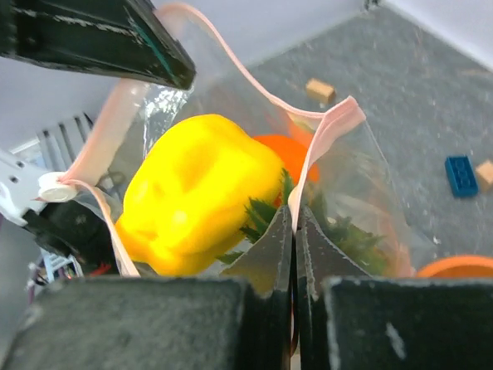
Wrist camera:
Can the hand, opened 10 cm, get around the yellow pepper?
yes
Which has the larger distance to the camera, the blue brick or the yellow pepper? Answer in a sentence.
Comparing the blue brick with the yellow pepper, the object at greater depth is the blue brick.
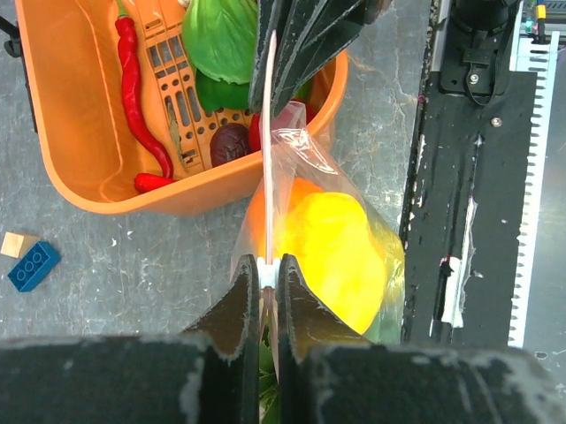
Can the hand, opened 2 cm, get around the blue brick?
no
